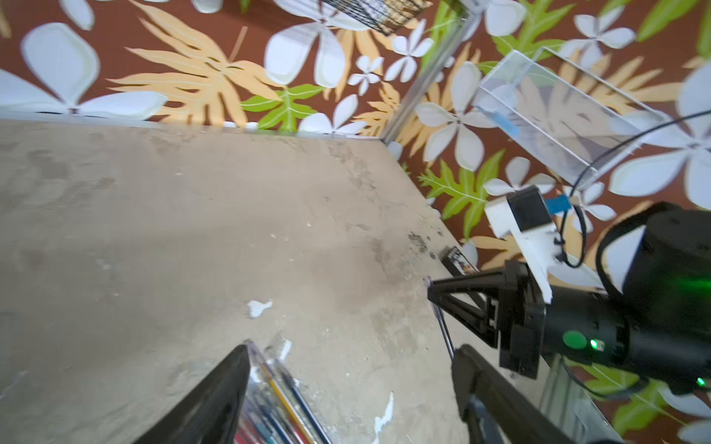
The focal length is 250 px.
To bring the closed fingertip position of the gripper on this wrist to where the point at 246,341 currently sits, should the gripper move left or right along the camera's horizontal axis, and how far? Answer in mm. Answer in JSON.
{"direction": "left", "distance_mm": 128}

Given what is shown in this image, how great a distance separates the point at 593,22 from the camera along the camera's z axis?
0.484m

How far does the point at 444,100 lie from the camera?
0.718 meters

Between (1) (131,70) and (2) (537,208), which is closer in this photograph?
(2) (537,208)

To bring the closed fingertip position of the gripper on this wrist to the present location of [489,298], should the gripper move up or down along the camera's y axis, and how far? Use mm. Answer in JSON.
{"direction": "down", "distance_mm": 22}

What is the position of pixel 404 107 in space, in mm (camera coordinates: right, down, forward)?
(159, -329, 782)

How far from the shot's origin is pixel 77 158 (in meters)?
0.322

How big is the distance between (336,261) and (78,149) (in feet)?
1.255

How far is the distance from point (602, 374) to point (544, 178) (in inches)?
16.87

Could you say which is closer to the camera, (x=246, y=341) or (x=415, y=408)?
(x=246, y=341)

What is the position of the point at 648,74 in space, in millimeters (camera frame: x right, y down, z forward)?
(526, -242, 444)

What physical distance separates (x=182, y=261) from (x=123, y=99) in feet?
0.920

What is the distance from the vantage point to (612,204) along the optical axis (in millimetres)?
501

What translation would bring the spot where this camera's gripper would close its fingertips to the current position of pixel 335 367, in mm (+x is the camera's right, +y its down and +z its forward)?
(-25, 134, 237)

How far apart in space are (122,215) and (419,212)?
588 millimetres

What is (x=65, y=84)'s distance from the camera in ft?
1.125

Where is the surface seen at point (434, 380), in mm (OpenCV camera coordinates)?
(129, 241, 397)

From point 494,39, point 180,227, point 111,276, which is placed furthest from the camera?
point 494,39

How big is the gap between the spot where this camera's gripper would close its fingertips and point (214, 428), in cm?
4.7

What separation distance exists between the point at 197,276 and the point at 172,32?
1.087 feet

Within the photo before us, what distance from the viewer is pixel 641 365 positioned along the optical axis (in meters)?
0.187

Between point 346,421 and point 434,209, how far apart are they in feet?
2.016

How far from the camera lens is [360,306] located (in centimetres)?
40.6

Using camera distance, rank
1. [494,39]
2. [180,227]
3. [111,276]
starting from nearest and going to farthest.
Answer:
[111,276] < [180,227] < [494,39]

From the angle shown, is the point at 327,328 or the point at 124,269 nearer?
the point at 124,269

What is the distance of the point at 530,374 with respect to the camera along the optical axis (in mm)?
207

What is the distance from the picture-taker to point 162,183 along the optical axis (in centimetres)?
35.9
